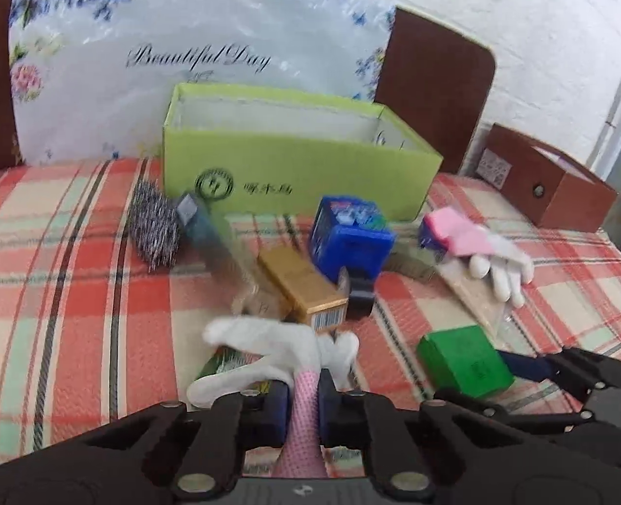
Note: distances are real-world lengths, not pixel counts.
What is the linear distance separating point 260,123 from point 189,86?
0.104 meters

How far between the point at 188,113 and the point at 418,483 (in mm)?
448

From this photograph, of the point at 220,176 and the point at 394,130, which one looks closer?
the point at 220,176

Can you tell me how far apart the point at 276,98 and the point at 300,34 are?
0.090 m

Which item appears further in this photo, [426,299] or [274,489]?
[426,299]

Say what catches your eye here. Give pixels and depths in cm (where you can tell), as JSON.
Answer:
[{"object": "white glove", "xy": [278, 348]}, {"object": "plaid cloth", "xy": [40, 261], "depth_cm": 24.3}]

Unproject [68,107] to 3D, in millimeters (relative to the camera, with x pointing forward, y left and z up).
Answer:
(348, 293, 188)

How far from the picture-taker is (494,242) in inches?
13.67

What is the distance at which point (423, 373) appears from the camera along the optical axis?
0.813 feet

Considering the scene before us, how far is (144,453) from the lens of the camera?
62 mm

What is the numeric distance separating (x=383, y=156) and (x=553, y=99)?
1.808ft

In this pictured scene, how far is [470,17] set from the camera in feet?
1.458

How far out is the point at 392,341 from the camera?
10.48 inches

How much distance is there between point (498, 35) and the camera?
47.2 cm

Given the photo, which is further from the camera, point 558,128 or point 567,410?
point 558,128

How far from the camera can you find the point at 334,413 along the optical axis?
93 mm

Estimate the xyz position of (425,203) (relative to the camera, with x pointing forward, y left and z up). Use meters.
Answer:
(0.463, -0.153, 0.066)

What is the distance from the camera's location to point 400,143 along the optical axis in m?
0.433
